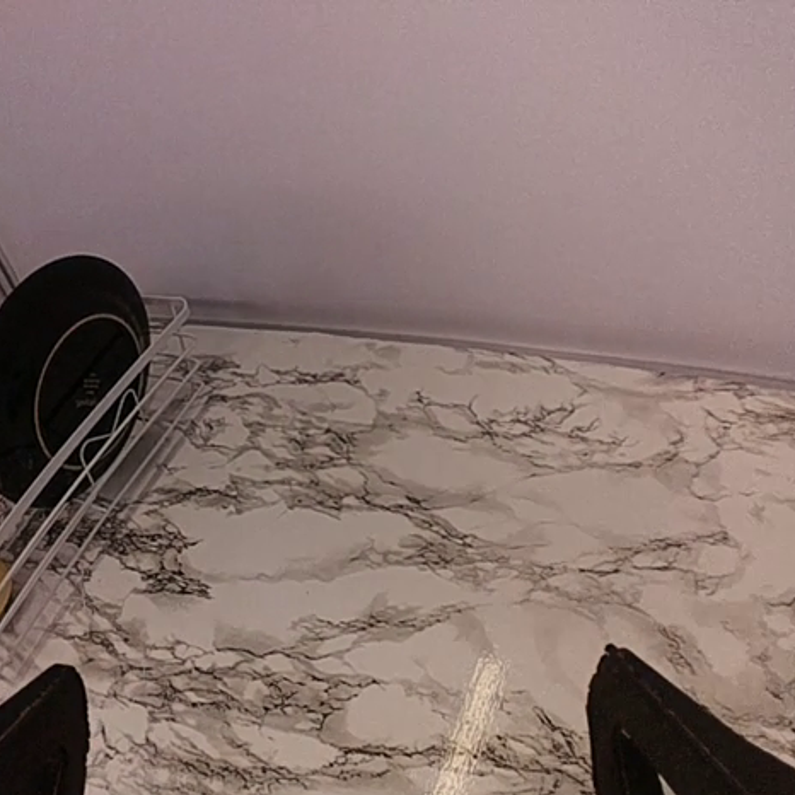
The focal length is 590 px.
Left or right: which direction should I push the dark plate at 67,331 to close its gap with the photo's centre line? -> Right.
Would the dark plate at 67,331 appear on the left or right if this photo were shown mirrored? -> Right.
